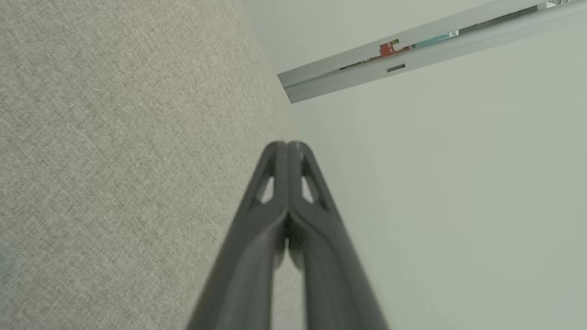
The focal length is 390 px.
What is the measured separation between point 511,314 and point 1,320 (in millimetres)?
1304

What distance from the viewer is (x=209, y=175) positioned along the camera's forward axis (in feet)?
0.85

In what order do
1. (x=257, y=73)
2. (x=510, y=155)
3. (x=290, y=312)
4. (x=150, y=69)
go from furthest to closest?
(x=510, y=155) → (x=257, y=73) → (x=290, y=312) → (x=150, y=69)

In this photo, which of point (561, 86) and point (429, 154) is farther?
point (429, 154)

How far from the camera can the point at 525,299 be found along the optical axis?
109.9 centimetres

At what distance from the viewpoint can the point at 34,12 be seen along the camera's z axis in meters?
0.16

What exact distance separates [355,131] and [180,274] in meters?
0.66

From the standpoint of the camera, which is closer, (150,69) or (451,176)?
(150,69)

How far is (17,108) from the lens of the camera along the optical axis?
147 millimetres

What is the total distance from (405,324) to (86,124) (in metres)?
1.26

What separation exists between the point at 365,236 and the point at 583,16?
2.170 ft

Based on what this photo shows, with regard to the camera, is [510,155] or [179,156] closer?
[179,156]

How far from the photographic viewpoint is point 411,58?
717mm

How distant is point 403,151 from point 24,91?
784 mm

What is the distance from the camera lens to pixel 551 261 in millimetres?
996

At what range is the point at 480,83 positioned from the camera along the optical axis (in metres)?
0.73

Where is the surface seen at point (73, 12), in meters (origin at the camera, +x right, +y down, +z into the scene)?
(-0.110, -0.076, 0.179)

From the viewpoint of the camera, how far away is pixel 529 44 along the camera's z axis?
2.218 ft

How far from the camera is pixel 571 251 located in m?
0.97

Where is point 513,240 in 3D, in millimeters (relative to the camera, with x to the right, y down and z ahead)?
(539, 184, 969)

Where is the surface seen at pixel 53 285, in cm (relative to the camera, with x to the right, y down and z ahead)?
(-9.6, 4.9, 15.2)

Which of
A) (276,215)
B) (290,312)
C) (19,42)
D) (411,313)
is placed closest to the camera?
(276,215)

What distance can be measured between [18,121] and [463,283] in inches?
45.51
